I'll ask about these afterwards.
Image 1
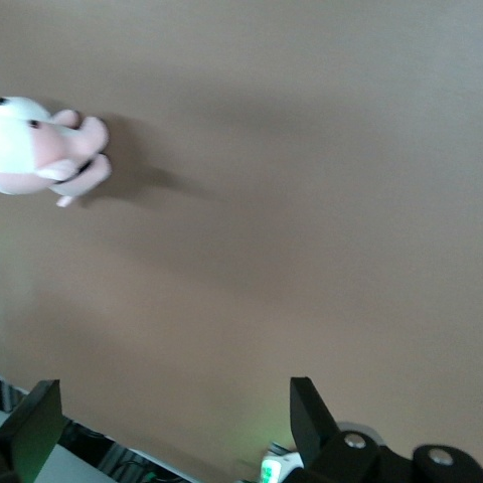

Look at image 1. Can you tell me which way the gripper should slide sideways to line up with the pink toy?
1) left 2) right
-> 1) left
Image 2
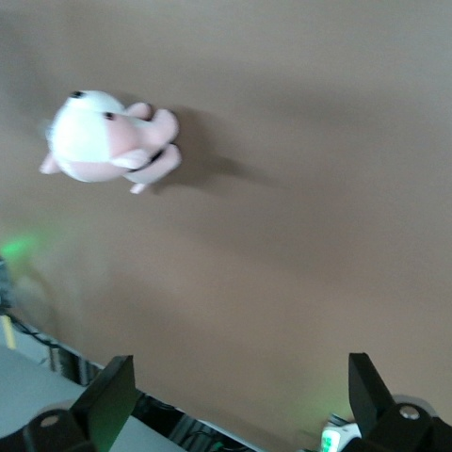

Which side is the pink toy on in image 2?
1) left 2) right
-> 1) left
